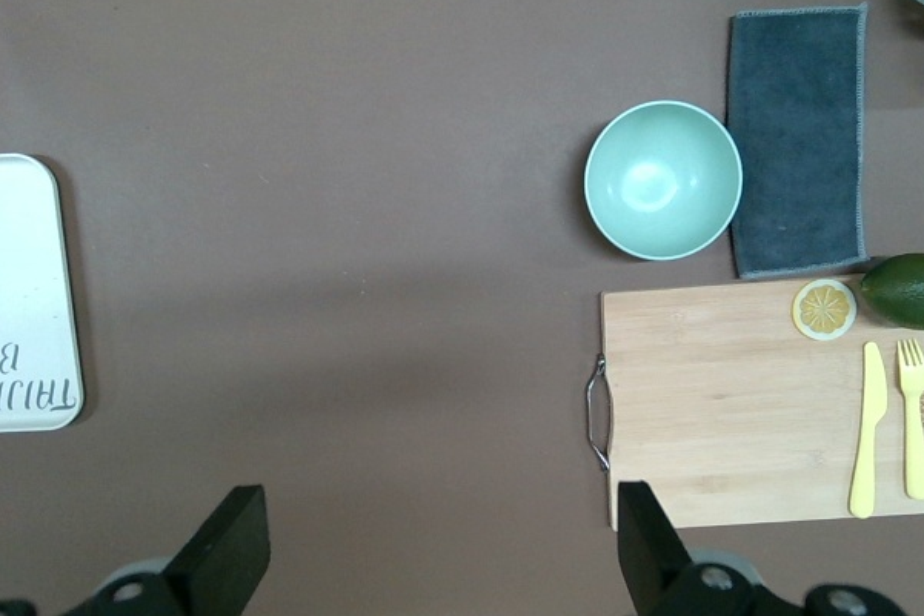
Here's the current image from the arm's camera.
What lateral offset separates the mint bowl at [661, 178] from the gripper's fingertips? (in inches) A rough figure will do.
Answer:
About 7 in to the right, I think.
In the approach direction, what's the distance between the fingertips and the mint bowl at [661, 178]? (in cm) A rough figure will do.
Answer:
About 39 cm along the axis.
